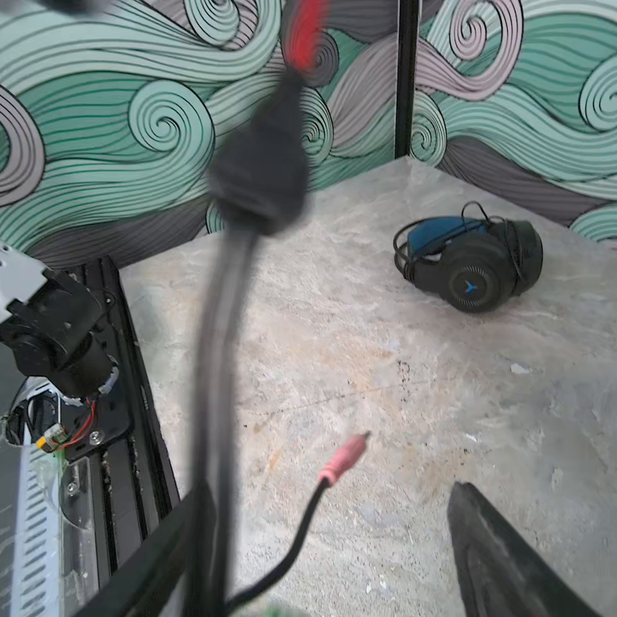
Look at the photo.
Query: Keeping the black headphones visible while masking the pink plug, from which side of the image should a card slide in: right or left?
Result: left
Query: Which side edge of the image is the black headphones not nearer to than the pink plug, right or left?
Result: left
